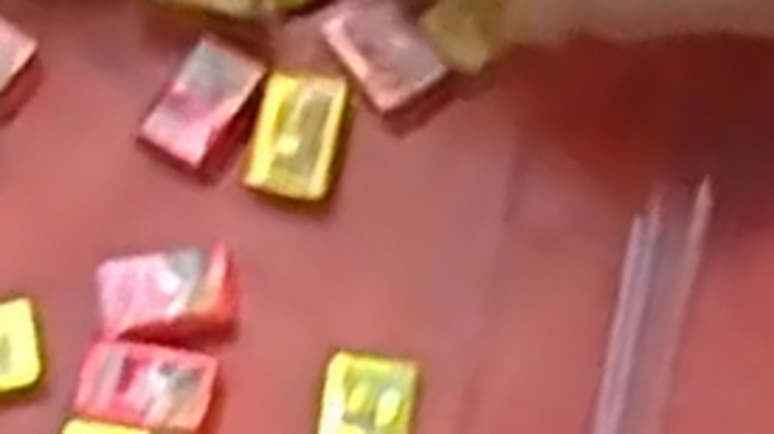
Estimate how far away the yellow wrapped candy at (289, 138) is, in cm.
38.1
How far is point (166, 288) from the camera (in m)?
0.37
